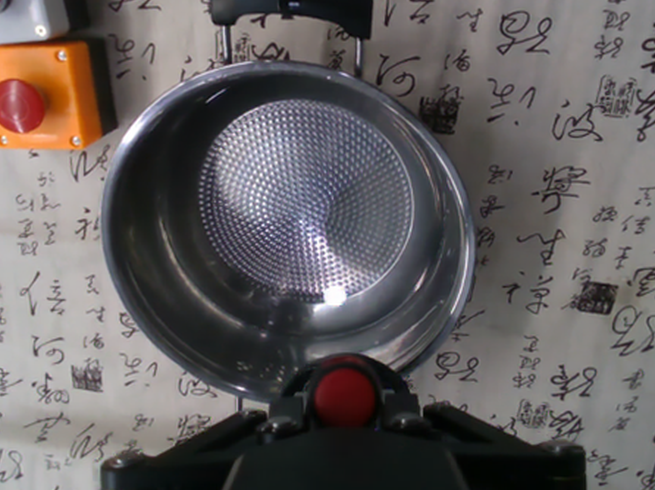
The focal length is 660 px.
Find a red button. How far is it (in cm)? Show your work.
Location: (16, 101)
Opposite edges: (0, 123), (34, 89)
Size in pixels = √((34 - 0)² + (123 - 89)²) = 48 px
Physical size ≈ 3.7 cm
Distance = focal length · physical size / size in pixels = 660 · 3.7 / 48 = 50.9 cm
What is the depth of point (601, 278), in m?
0.58
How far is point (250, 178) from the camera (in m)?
0.57
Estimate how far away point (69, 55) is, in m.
0.49
